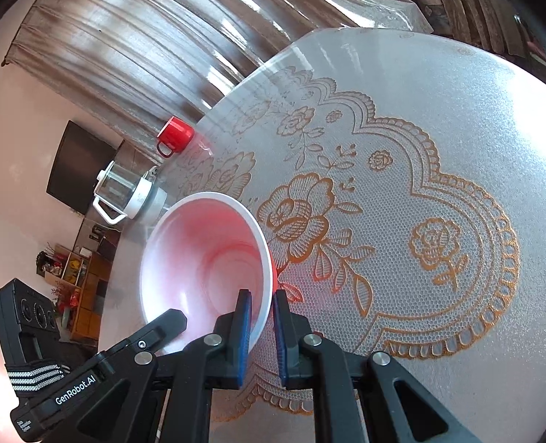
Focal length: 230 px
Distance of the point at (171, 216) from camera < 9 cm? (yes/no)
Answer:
No.
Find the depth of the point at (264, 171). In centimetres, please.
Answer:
24.8 cm.
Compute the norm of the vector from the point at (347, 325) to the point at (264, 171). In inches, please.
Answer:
7.2 in.
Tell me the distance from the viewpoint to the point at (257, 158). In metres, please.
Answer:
0.274 m.
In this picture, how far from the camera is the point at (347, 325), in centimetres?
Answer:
11.5 cm.
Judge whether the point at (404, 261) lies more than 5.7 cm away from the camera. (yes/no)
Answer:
Yes.
